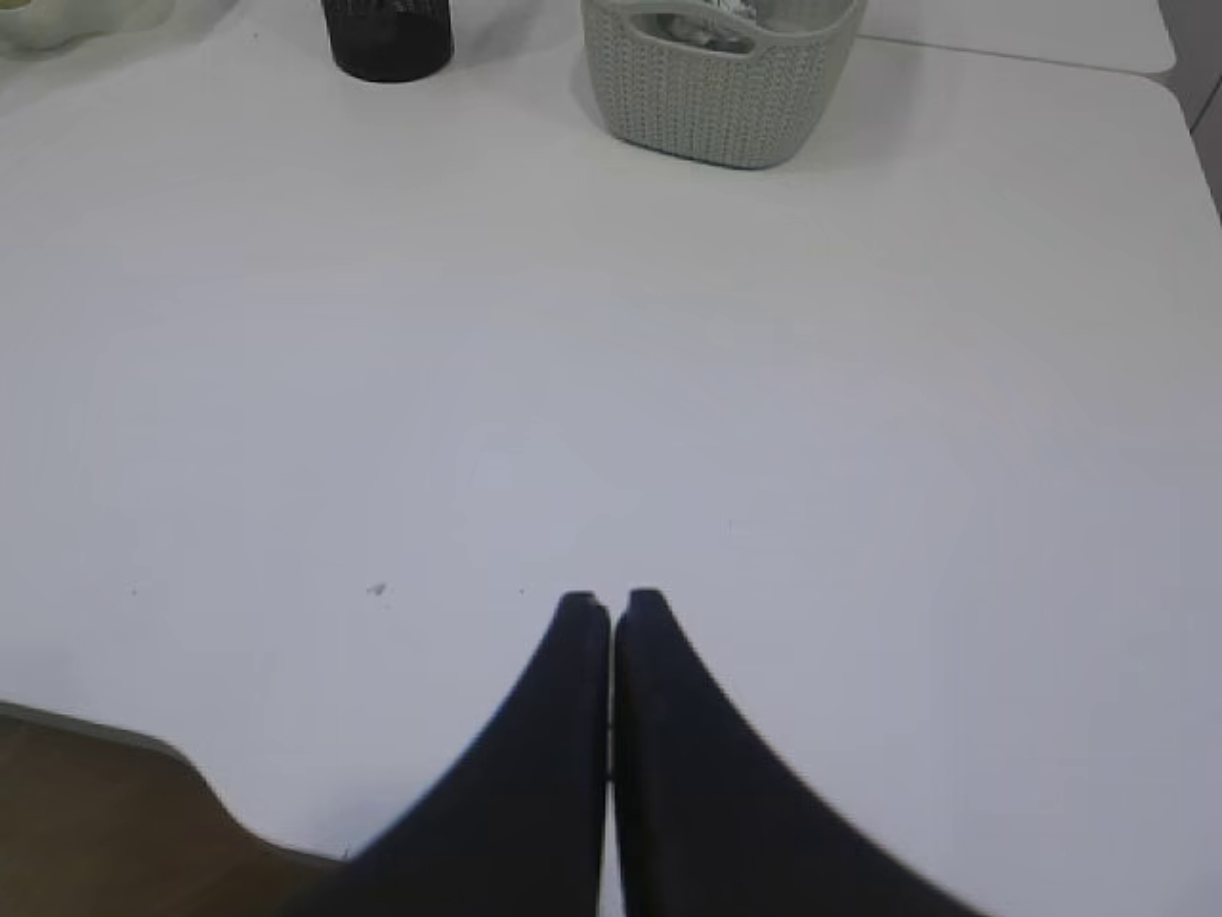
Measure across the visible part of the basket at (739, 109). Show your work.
Real size ≈ 13.7 cm
Edges: (594, 84), (835, 84)
Apparent size = 835 - 594 = 241 px
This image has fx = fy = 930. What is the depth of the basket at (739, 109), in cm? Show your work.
Distance = focal length · real size / apparent size = 930 · 13.7 / 241 = 52.9 cm
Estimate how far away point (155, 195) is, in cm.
52.0
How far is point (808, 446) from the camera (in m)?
0.423
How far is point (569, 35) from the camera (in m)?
0.652
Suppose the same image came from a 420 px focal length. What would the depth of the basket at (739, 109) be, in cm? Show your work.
Distance = focal length · real size / apparent size = 420 · 13.7 / 241 = 23.9 cm
